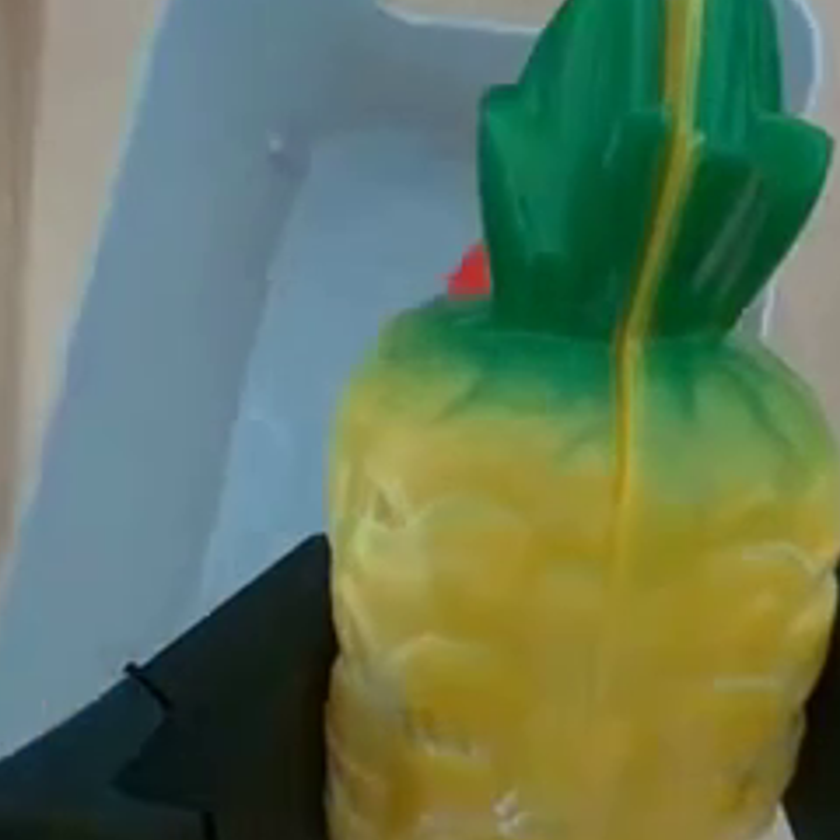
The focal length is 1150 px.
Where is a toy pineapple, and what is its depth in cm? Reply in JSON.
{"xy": [586, 495], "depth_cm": 7.7}
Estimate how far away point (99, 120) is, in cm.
31.2
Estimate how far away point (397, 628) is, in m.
0.081
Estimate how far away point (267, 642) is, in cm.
7.9
